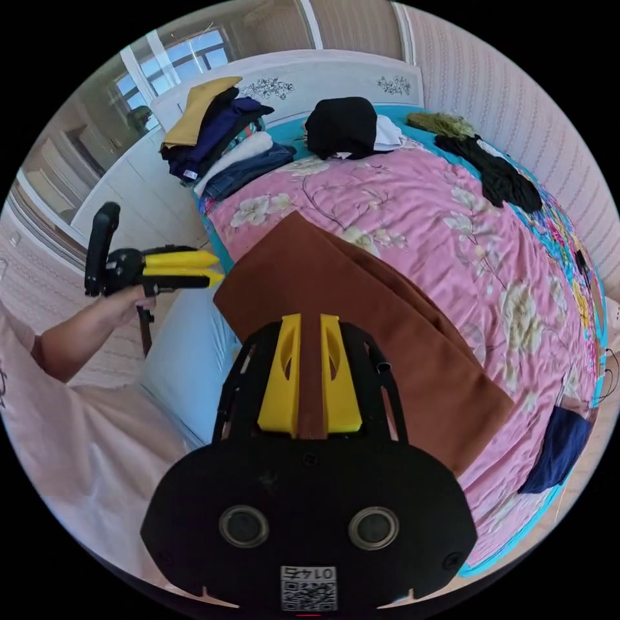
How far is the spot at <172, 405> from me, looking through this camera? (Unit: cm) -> 24.3 cm
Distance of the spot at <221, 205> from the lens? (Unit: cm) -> 46.2 cm
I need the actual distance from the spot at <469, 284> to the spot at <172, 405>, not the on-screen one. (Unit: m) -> 0.601 m
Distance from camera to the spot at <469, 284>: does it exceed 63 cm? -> nope
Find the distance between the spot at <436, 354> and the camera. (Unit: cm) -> 22.3 cm
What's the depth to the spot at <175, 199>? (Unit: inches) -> 31.4 in
